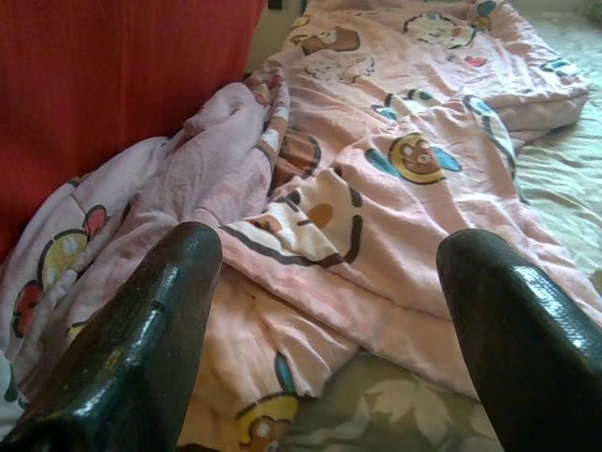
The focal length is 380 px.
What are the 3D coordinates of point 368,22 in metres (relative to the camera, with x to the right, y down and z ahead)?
(0.183, -0.550, 1.009)

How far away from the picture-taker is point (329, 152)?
0.54 m

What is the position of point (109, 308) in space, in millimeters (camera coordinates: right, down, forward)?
(-33, 14, 65)

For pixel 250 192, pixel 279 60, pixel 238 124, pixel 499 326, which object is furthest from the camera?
pixel 279 60

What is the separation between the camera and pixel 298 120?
0.60 m

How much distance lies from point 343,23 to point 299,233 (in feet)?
2.76

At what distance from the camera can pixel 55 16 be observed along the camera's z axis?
10.82 inches

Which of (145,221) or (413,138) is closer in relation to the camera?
(145,221)

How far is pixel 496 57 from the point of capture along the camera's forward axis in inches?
34.38

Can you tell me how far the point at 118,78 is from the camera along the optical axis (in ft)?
1.26

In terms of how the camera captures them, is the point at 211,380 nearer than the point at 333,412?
Yes

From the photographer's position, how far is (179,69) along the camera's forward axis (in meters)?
0.48

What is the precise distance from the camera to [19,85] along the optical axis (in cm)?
27.1

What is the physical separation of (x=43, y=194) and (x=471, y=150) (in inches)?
19.38

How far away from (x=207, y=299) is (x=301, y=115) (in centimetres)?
55.2

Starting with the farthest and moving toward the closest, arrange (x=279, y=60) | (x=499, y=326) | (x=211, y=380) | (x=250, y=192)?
(x=279, y=60), (x=250, y=192), (x=211, y=380), (x=499, y=326)

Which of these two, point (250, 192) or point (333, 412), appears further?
point (250, 192)

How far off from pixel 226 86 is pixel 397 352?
479mm

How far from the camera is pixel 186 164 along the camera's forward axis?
416mm

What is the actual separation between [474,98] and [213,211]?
1.352 feet

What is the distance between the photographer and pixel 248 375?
28.5 cm

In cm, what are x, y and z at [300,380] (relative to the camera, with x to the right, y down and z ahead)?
(0.0, 12.2, 29.5)

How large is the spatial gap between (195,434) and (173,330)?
287 millimetres
